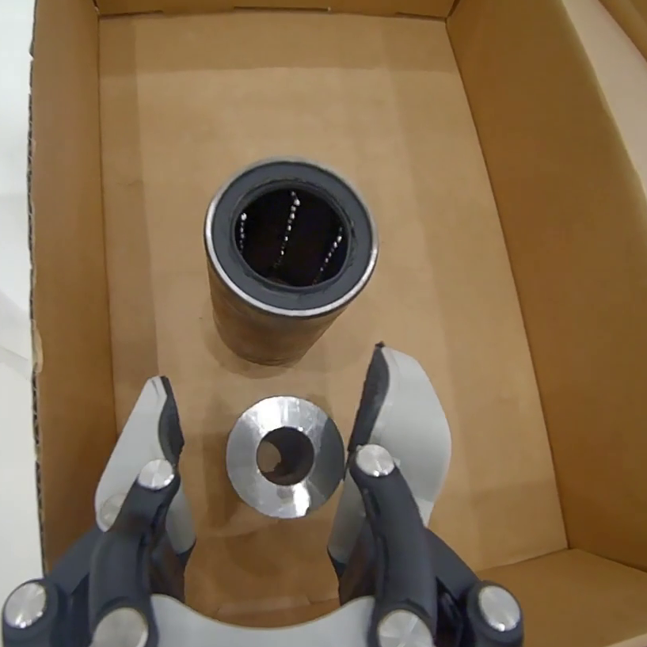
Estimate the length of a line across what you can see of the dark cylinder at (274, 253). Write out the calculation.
Real size ≈ 4.9 cm
Endpoints: (213, 198), (340, 313)
Size in pixels = √((340 - 213)² + (313 - 198)²) = 171 px
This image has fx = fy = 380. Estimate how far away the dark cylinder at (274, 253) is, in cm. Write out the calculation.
Depth = focal length × real size / size in pixels = 380 × 4.9 / 171 = 10.9 cm
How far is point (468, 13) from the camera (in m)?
0.19
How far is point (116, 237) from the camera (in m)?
0.17
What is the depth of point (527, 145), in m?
0.17
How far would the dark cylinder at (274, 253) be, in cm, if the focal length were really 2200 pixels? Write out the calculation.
Depth = focal length × real size / size in pixels = 2200 × 4.9 / 171 = 63.0 cm
